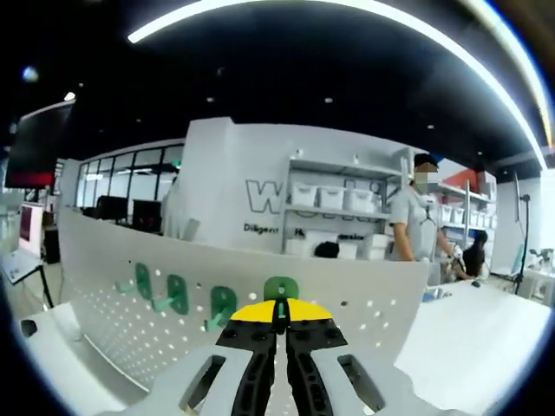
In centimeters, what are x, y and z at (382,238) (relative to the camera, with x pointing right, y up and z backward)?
(130.1, -30.8, -207.7)

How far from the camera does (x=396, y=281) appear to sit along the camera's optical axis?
0.134 meters

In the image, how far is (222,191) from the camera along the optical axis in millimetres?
2579

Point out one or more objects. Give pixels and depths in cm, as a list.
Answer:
- pegboard [131, 260]: 15.5 cm
- green hook [282, 291]: 12.0 cm

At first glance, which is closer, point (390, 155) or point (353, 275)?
point (353, 275)

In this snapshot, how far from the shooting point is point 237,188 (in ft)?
8.744

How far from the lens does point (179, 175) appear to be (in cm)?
247.7

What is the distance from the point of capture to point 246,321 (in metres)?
0.077

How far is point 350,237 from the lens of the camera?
2.511 m

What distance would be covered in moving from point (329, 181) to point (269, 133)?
3.858ft

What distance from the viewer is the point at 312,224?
8.355 feet

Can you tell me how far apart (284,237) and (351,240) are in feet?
3.223

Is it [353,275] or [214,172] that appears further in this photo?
[214,172]

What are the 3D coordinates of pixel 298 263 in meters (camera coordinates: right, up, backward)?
(0.014, -0.039, -0.141)

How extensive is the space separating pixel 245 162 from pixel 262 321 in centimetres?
277.4

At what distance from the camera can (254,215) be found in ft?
8.664

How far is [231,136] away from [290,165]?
1177 millimetres

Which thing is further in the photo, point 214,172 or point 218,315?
point 214,172
